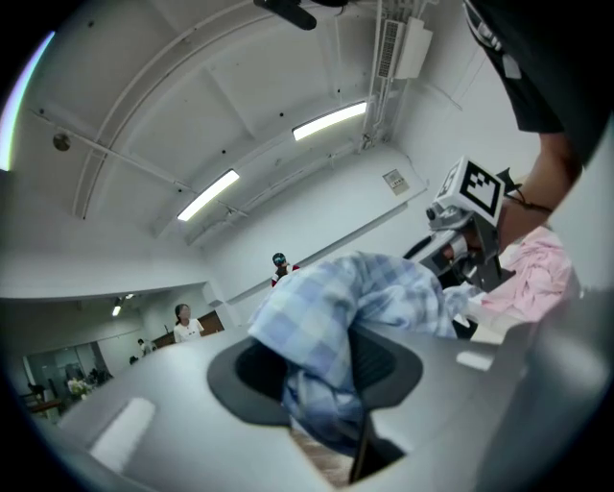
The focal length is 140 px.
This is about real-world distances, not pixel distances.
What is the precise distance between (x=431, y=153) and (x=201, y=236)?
17.514ft

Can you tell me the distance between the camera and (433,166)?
7.419 ft

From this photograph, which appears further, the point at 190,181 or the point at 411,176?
the point at 411,176

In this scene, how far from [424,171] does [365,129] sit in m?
1.618

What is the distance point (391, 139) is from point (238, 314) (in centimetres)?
577.1

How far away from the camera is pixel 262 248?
10.193 ft

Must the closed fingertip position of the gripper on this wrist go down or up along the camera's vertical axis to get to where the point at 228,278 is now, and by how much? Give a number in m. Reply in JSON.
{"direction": "down", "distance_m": 0.757}

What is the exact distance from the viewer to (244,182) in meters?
2.557

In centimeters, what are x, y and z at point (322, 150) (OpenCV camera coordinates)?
(23.0, -190.9, 261.9)

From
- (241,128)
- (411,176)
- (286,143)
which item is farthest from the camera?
(411,176)

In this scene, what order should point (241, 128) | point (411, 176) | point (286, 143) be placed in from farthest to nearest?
point (411, 176) > point (286, 143) > point (241, 128)

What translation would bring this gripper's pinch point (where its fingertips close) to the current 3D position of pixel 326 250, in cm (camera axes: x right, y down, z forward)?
(31.2, 6.5, 290.2)

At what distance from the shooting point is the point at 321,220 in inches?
117.98

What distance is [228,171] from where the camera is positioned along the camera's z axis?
1.638 metres

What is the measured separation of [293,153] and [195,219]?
2551 mm

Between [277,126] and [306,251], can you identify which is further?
[306,251]

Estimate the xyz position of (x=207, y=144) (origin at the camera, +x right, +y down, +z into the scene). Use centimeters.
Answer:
(-150.7, -145.6, 158.3)

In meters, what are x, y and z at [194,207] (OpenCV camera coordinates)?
(-1.724, -0.554, 1.752)

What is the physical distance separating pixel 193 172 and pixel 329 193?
259.9 centimetres

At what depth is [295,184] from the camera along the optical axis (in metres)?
3.099

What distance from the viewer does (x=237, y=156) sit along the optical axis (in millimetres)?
1906

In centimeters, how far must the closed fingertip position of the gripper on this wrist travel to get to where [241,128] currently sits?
256.2

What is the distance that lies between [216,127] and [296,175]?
5.770ft

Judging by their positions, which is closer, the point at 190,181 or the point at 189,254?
the point at 190,181

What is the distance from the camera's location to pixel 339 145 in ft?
8.473

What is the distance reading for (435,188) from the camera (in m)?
2.524

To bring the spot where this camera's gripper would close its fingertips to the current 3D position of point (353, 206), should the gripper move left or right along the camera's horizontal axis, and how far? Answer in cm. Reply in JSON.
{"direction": "right", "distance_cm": 88.2}
